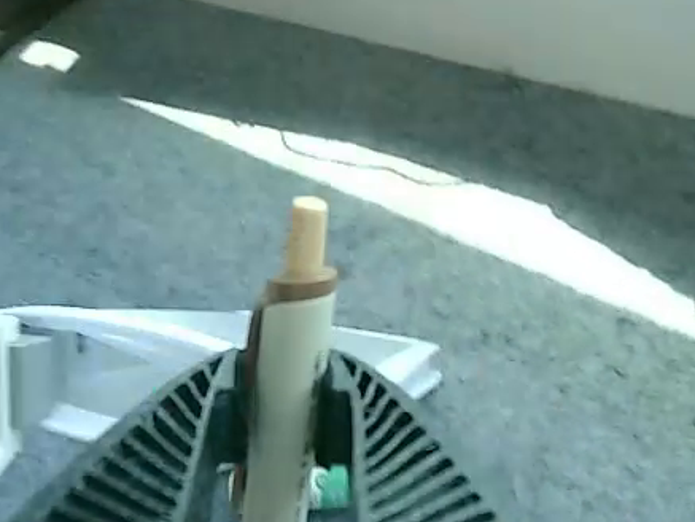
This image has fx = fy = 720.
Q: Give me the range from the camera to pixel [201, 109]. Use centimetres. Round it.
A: Roughly 59 centimetres.
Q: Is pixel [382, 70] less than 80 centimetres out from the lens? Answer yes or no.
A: Yes.
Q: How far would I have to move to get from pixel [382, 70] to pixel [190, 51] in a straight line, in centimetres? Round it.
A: Roughly 19 centimetres.
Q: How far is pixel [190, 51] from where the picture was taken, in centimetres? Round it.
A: Roughly 64 centimetres.
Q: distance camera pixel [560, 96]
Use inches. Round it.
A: Roughly 21 inches.
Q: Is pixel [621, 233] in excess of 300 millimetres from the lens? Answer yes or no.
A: Yes.
